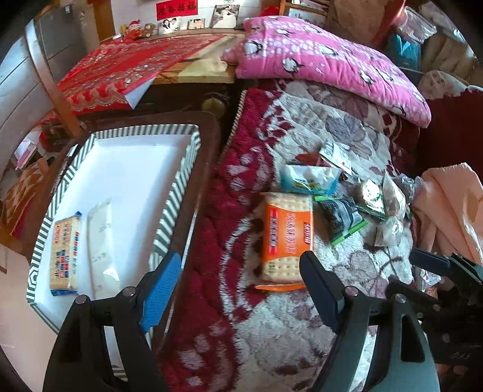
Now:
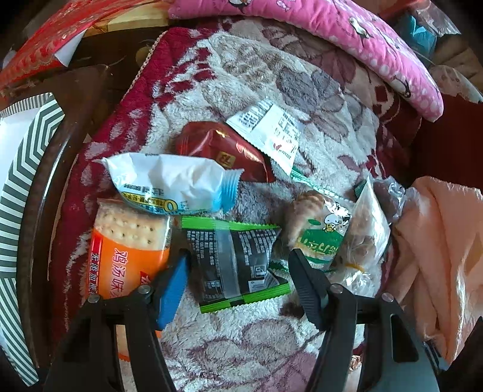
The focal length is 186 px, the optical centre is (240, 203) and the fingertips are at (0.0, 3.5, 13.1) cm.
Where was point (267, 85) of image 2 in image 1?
[321, 130]
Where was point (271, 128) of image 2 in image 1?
[338, 155]
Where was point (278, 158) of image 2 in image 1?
[345, 169]
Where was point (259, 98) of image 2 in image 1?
[321, 139]
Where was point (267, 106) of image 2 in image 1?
[331, 143]
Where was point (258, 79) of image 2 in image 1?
[316, 126]
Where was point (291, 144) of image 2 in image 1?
[348, 162]
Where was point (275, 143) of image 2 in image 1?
[342, 162]
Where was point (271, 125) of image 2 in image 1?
[337, 153]
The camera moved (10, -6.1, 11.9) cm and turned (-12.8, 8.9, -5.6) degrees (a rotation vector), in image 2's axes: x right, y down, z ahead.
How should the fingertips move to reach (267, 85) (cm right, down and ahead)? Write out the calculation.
In image 1: (321, 130)
Lens distortion: too large to triangulate
Depth by eye ≈ 19.6 cm
Right of the camera ≈ 3.3 cm
Down from the camera ≈ -14.7 cm
Offset = (right, down, depth) − fingertips = (3.3, -14.7, 19.6) − (0.0, 3.5, 13.1) = (3.3, -18.2, 6.5) cm
Between the fingers? no
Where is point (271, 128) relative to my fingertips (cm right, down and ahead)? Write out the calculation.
In image 1: (338, 155)
Lens distortion: too large to triangulate
Depth by eye ≈ 13.9 cm
Right of the camera ≈ 2.5 cm
Down from the camera ≈ -6.0 cm
Offset = (right, down, depth) − fingertips = (2.5, -6.0, 13.9) − (0.0, 3.5, 13.1) = (2.5, -9.5, 0.8) cm
Between the fingers? no
